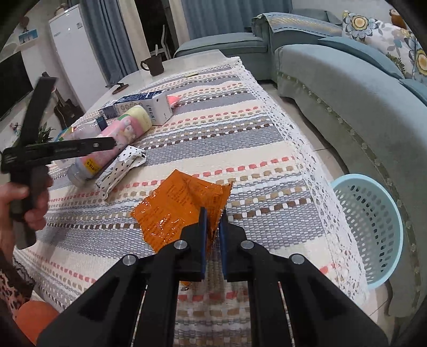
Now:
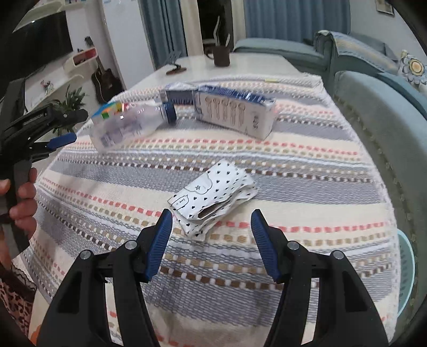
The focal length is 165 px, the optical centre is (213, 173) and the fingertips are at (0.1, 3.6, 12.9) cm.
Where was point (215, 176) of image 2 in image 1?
[122, 158]
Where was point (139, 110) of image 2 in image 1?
[80, 129]
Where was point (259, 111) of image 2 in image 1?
[149, 104]
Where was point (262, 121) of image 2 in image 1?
[154, 111]
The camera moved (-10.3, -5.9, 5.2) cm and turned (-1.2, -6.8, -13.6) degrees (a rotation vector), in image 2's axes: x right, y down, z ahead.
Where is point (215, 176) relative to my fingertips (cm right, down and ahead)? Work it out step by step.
In image 1: (122, 158)
Lens distortion: too large to triangulate
Estimated depth ≈ 18.1 cm
Right of the camera = (x - centre x) · depth / focal length = (215 - 213) · 18.1 / 165 = 0.2 cm
Down from the camera = (y - centre y) · depth / focal length = (176 - 173) · 18.1 / 165 = 0.3 cm
Offset = (right, down, depth) - fingertips = (0.2, 0.3, 18.1) - (0.1, 3.6, 12.9) = (0.1, -3.3, 5.2) cm
Is that point where the fingertips would close? no
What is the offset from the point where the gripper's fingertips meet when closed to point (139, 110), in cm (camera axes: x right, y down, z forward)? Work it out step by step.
In image 1: (80, 129)
Lens distortion: too large to triangulate
Estimated depth ≈ 24.4 cm
Right of the camera ≈ -12.4 cm
Down from the camera ≈ -10.6 cm
Offset = (right, down, depth) - fingertips = (-12.4, -10.6, 24.4) - (0.1, 3.6, 12.9) = (-12.5, -14.2, 11.5) cm
Is that point where the fingertips would close? no
